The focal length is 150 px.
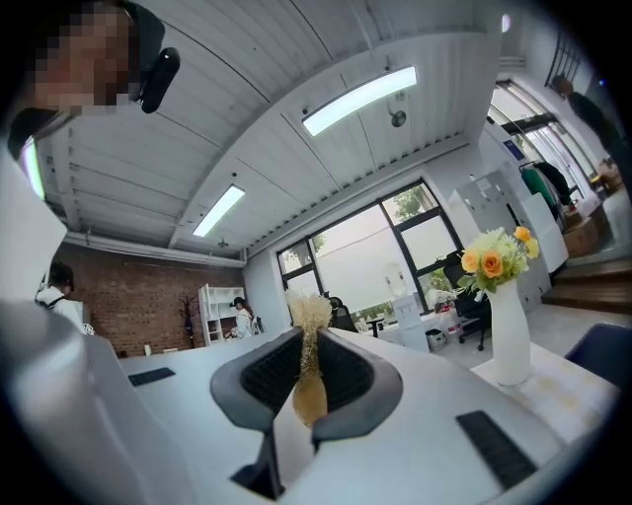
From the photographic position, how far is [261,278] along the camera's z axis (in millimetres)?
3468

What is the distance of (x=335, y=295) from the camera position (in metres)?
2.887

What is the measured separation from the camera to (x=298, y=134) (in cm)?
147.1

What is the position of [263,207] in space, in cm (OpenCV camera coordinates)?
(-86.8, -85.8, 253.4)

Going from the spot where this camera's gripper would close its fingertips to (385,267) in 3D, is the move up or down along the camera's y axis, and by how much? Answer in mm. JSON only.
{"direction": "down", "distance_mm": 120}

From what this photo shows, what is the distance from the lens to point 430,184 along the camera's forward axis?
2.040m

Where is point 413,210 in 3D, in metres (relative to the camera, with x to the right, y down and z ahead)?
(1.796, -0.794, 2.277)

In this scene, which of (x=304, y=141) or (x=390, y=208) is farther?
(x=390, y=208)

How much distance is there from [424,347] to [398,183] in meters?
2.585

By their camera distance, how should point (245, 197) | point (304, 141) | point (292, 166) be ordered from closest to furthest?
point (304, 141) < point (292, 166) < point (245, 197)

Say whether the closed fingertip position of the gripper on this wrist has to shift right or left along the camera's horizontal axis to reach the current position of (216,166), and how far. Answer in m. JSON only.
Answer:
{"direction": "left", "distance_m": 1.060}

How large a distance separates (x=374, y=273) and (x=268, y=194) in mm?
2278

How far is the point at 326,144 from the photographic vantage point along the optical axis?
5.511 ft

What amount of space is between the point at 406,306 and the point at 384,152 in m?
2.305

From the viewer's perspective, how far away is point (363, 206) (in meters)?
2.739

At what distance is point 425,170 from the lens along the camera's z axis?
6.514 feet

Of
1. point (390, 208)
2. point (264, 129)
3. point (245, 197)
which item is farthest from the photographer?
point (390, 208)

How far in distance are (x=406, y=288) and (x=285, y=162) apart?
2.346 meters

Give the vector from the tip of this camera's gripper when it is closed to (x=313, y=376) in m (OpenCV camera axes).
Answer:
(0.009, 0.042, -0.008)

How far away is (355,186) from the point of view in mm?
2487

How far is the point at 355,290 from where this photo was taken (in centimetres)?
268.9

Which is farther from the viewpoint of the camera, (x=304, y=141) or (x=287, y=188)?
(x=287, y=188)

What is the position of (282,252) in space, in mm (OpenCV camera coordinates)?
(-728, -60, 3733)

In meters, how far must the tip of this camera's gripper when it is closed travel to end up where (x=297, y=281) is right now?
3.349

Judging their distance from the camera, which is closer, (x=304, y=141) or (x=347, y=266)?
(x=304, y=141)

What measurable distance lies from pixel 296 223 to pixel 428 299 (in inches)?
108.41

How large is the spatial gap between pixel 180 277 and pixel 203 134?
2.669 m
